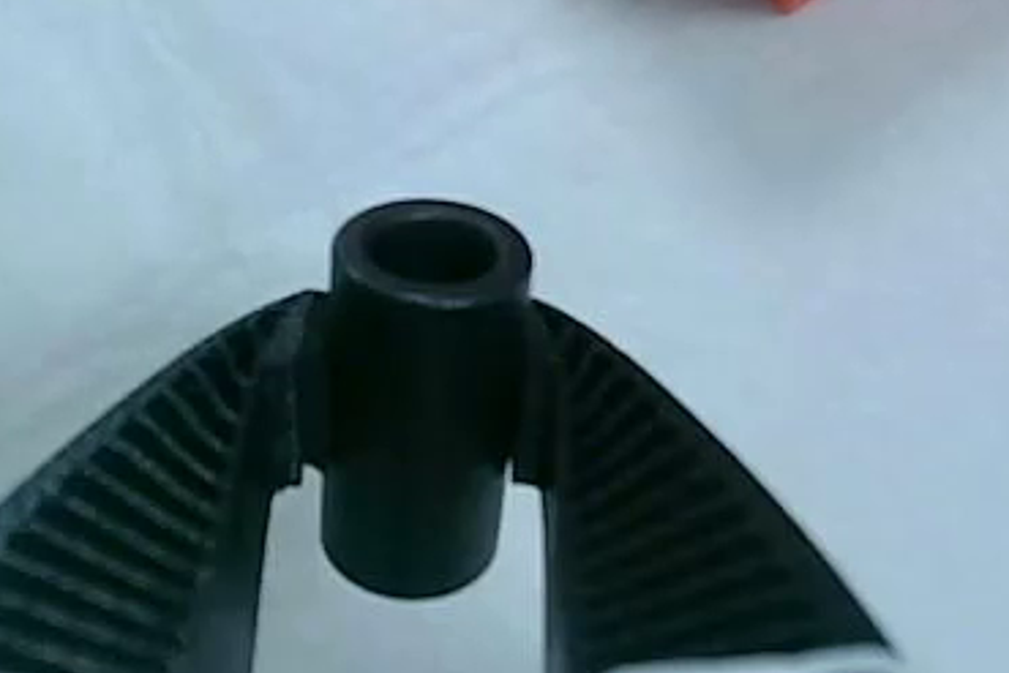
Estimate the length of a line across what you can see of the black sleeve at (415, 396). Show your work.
Real size: about 4.3 cm
Edges: (393, 598), (437, 203)
Size in pixels = sqrt((437 - 393)^2 + (598 - 203)^2) = 397 px
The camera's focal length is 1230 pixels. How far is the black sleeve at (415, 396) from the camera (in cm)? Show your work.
Depth = focal length * real size / size in pixels = 1230 * 4.3 / 397 = 13.3 cm
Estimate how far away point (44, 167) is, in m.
0.202
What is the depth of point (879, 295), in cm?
17.9
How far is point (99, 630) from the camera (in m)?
0.085
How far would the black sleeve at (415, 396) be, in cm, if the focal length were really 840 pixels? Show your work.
Depth = focal length * real size / size in pixels = 840 * 4.3 / 397 = 9.1 cm
